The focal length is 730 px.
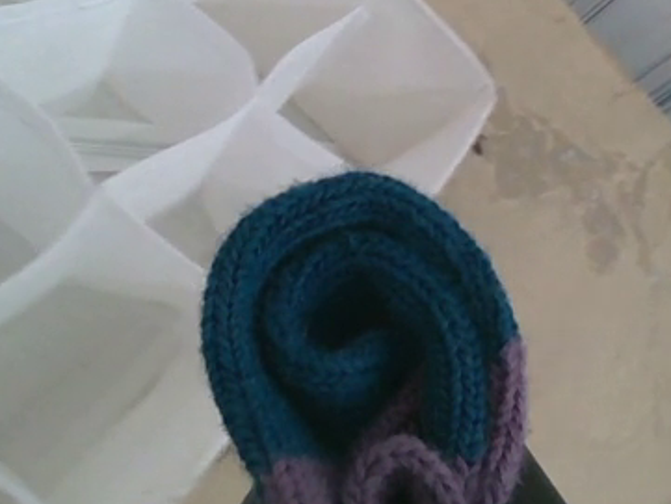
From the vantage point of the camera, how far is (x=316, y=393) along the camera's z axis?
0.07 meters

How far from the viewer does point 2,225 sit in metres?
0.28

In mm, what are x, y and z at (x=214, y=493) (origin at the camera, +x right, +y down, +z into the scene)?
(-47, 94, 295)

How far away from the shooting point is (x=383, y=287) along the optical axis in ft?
0.24

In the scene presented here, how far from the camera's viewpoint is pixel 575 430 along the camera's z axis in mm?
406

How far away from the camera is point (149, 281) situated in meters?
0.23

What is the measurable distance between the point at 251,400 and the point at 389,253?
2.0 centimetres

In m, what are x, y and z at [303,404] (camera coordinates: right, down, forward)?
(-0.003, 0.014, 0.070)

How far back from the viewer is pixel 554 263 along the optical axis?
1.487 ft

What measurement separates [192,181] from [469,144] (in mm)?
108

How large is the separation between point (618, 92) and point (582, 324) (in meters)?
0.24

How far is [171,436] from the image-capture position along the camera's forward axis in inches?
8.64

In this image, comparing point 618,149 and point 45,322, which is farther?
point 618,149

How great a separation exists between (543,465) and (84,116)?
0.28 m

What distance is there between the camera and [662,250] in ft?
1.71

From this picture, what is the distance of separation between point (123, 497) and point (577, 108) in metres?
0.45

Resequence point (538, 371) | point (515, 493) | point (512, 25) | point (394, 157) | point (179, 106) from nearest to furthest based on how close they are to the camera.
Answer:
point (515, 493) < point (179, 106) < point (394, 157) < point (538, 371) < point (512, 25)

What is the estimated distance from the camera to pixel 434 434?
0.223 feet

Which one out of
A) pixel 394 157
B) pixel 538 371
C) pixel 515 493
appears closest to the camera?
pixel 515 493

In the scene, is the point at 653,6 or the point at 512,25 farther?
the point at 653,6

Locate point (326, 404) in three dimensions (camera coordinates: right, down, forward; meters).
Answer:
(-0.001, 0.014, 0.070)

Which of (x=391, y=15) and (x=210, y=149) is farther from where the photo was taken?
(x=391, y=15)

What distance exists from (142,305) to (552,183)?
1.088 ft
